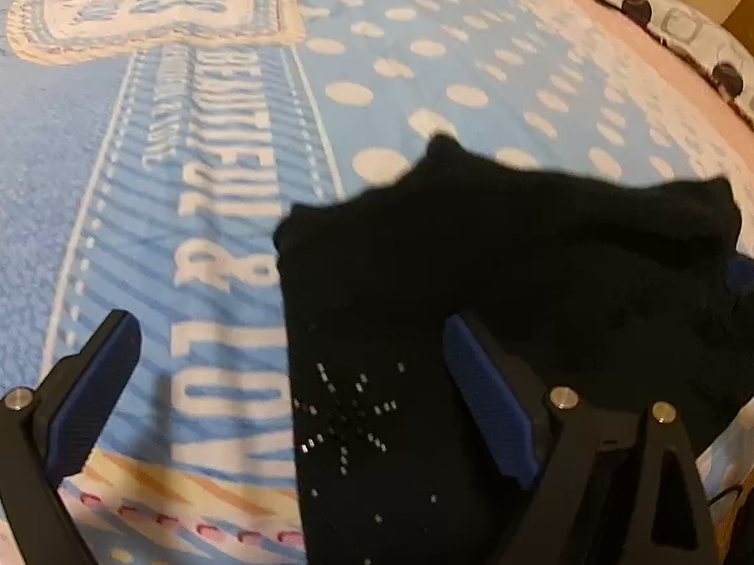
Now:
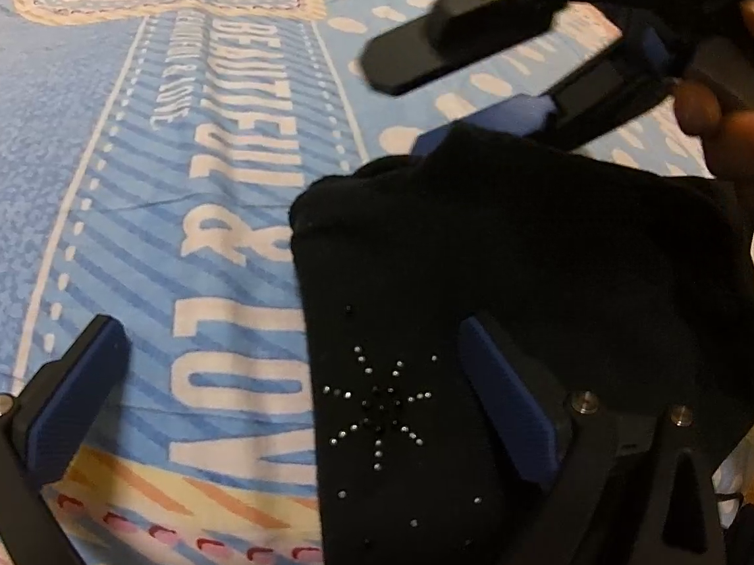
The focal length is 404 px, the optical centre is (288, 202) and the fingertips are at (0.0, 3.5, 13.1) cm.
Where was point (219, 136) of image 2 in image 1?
[204, 173]
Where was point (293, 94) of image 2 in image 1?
[272, 124]
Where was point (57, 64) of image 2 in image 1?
[54, 106]
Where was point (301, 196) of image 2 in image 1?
[283, 222]
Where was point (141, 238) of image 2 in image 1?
[139, 271]
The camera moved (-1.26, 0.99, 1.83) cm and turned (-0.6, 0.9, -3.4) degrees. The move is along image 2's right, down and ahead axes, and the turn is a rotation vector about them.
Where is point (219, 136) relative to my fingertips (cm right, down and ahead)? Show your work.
In image 1: (204, 173)
Lens distortion: small
With the camera's turn undone = (204, 173) rotated by (0.6, -0.9, 3.4) degrees = (199, 163)
Shift in y = 163 - 136 = 27 px
Pixels from centre = 163 - 202 = -39 px
Depth = (focal length · move down - pixels from centre · move ahead) / shift = (404 · 0.99 - (-39) · 1.83) / 27 = (399.96 - (-71.37)) / 27 = 471.33 / 27 = 17.5 cm
Right of the camera = (x - centre x) · depth / focal length = (219 - 288) · 17.5 / 404 = -3.0 cm
Down from the camera = (y - centre y) · depth / focal length = (136 - 202) · 17.5 / 404 = -2.9 cm
From the fingertips = (right, down, depth) - fingertips = (-3.0, -2.9, 17.5) - (0.0, 3.5, 13.1) = (-3.0, -6.4, 4.4) cm
Between the fingers? no
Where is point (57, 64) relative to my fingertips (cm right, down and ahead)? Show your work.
In image 1: (54, 106)
Lens distortion: too large to triangulate
Depth by eye ≈ 21.1 cm
Right of the camera ≈ -14.4 cm
Down from the camera ≈ -8.6 cm
From the fingertips = (right, down, depth) - fingertips = (-14.4, -8.6, 21.1) - (0.0, 3.5, 13.1) = (-14.4, -12.1, 8.0) cm
Between the fingers? no
